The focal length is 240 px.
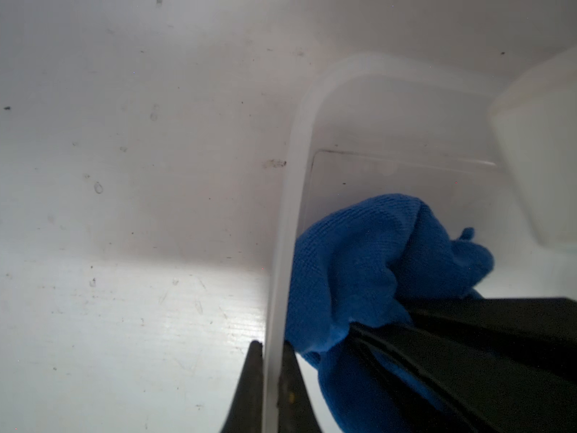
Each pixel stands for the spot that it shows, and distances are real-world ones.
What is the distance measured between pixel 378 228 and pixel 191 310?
10.7 cm

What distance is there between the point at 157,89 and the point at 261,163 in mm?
63

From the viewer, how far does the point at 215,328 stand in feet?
0.452

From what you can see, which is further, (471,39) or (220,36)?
(471,39)

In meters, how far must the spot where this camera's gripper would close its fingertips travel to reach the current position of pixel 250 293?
0.045

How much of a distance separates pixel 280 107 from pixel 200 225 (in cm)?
7.3

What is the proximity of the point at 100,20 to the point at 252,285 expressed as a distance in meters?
0.148

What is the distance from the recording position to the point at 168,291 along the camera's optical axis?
130mm

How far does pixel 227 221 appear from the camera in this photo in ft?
0.428

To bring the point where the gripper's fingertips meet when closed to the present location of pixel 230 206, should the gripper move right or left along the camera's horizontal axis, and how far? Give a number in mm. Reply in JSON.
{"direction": "left", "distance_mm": 22}

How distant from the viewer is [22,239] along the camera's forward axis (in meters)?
0.114

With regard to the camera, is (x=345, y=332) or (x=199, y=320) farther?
(x=199, y=320)

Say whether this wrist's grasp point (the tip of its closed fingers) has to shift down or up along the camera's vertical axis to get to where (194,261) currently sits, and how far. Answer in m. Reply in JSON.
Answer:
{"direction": "up", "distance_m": 0.026}

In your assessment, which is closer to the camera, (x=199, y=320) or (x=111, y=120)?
(x=111, y=120)

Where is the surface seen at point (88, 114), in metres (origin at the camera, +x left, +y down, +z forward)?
(0.102, -0.048, 0.112)

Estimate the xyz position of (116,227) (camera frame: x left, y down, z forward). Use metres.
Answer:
(0.093, 0.005, 0.121)

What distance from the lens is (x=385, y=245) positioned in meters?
0.108

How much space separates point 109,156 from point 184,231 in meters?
0.053

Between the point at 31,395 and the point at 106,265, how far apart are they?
0.283 ft

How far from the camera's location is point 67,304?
12.2 centimetres

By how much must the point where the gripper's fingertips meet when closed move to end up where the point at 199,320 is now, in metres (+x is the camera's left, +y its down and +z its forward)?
(0.041, 0.007, 0.040)

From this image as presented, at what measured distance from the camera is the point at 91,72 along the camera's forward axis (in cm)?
11.0

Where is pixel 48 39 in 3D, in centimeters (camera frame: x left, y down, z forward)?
(11.7, -8.1, 10.5)

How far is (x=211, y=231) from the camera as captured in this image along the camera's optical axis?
0.130 meters

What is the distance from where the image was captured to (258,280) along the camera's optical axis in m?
0.138
